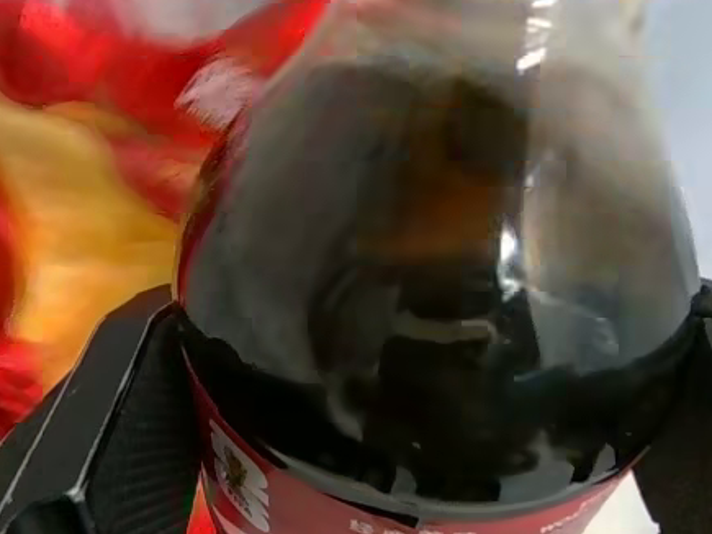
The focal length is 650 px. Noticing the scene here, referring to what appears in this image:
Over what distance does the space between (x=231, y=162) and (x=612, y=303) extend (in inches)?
1.67

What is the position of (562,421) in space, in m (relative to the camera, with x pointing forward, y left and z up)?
(0.064, -0.020, -0.015)

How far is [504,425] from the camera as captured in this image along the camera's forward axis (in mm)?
62

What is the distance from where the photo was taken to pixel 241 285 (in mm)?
65

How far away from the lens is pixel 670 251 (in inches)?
2.66

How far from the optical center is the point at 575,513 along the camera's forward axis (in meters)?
0.071

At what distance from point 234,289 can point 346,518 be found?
0.026 m

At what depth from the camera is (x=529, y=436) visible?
0.063 metres

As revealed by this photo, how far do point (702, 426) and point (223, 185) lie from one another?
2.34 inches

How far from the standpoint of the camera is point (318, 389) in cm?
6.3

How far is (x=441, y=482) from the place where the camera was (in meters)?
0.062

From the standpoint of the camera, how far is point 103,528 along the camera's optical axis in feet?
0.200

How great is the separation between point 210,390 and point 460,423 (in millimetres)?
27

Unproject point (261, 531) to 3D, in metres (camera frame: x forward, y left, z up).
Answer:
(0.075, 0.011, -0.030)

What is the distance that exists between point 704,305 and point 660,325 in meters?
0.011

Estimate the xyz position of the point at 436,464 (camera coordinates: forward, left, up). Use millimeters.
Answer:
(62, -8, -19)

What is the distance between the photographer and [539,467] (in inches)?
2.54
